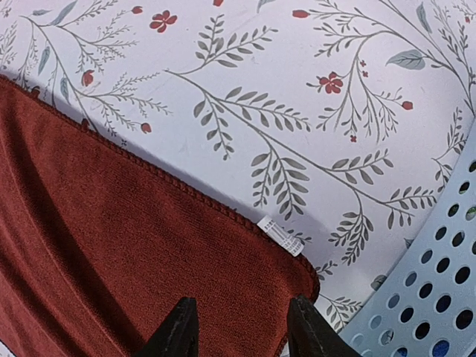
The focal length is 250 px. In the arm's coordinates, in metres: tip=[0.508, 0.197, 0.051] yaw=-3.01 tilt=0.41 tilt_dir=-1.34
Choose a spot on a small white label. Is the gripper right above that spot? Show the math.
Small white label: pixel (280, 236)
Going straight down, the gripper lands at: (245, 270)
Gap right in the picture ≈ 0.019 m
Gap up in the picture ≈ 0.019 m
Picture right, in the arm's axes = (cos(yaw), sin(yaw)) = (cos(-3.01), sin(-3.01)) = (-0.991, -0.131)
Picture up, in the arm's axes = (-sin(yaw), cos(yaw)) = (0.131, -0.991)
Move = gap right × picture right + gap up × picture up = 0.019 × (-0.991, -0.131) + 0.019 × (0.131, -0.991) = (-0.016, -0.021) m
Target = tip + move = (0.508, 0.197) + (-0.016, -0.021) = (0.492, 0.176) m
Distance to move = √((-0.016)² + (-0.021)²) = 0.026 m
Lined up (within 0.02 m)? 0.026 ≥ 0.02, so no
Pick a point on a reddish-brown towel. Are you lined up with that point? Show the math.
Reddish-brown towel: pixel (108, 238)
Going straight down, the gripper lands at: (245, 270)
Gap right in the picture ≈ -0.082 m
Gap up in the picture ≈ 0.016 m
Picture right, in the arm's axes = (cos(yaw), sin(yaw)) = (cos(-3.01), sin(-3.01)) = (-0.991, -0.131)
Picture up, in the arm's axes = (-sin(yaw), cos(yaw)) = (0.131, -0.991)
Move = gap right × picture right + gap up × picture up = -0.082 × (-0.991, -0.131) + 0.016 × (0.131, -0.991) = (0.083, -0.005) m
Target = tip + move = (0.508, 0.197) + (0.083, -0.005) = (0.591, 0.192) m
Distance to move = √(0.083² + (-0.005)²) = 0.083 m
Lined up (within 0.02 m)? 0.083 ≥ 0.02, so no
